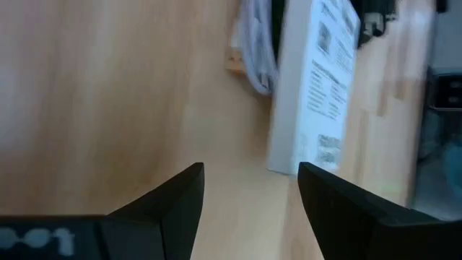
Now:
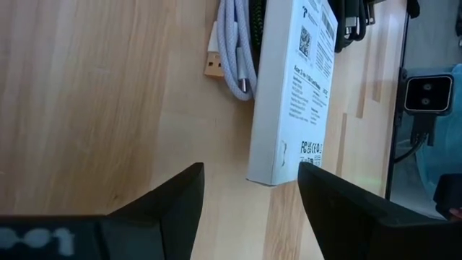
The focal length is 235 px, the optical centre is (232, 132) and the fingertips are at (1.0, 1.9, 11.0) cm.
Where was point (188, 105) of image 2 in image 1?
[210, 98]
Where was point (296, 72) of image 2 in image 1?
[314, 67]
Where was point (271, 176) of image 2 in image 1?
[290, 166]
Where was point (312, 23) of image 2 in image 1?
[331, 19]
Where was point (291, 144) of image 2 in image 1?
[309, 136]
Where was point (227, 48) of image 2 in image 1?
[248, 45]
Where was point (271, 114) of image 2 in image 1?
[289, 107]
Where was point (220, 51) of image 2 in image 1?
[241, 47]
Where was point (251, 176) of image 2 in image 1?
[271, 166]
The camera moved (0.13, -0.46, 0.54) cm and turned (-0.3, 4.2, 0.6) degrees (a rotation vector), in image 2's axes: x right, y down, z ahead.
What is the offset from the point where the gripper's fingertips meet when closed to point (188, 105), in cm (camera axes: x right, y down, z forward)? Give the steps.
In image 1: (210, 98)
Lens distortion: small
With the camera's turn undone = (210, 98) rotated by (0.3, -4.2, -0.6) degrees = (192, 97)
Parallax in y = 97 - 105 = -8 px, too small to triangulate
Depth by eye: about 11.9 cm
Right of the camera = (x - centre x) * depth / focal length = (188 - 232) * 11.9 / 235 = -2.2 cm
Down from the camera = (y - centre y) * depth / focal length = (105 - 132) * 11.9 / 235 = -1.4 cm
Offset = (right, down, depth) - fingertips = (-2.2, -1.4, 11.9) - (1.0, 1.9, 11.0) = (-3.2, -3.3, 0.9) cm
Would the fingertips close on that exact spot? no
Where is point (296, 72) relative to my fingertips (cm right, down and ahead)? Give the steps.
In image 1: (314, 67)
Lens distortion: small
With the camera's turn undone = (314, 67) rotated by (0.3, -4.2, -0.6) degrees = (295, 66)
Parallax in y = 66 - 72 = -6 px, too small to triangulate
Depth by eye: about 11.8 cm
Right of the camera = (x - centre x) * depth / focal length = (296 - 232) * 11.8 / 235 = 3.2 cm
Down from the camera = (y - centre y) * depth / focal length = (72 - 132) * 11.8 / 235 = -3.0 cm
Offset = (right, down, depth) - fingertips = (3.2, -3.0, 11.8) - (1.0, 1.9, 11.0) = (2.2, -4.9, 0.8) cm
Would the fingertips close on that exact spot? no
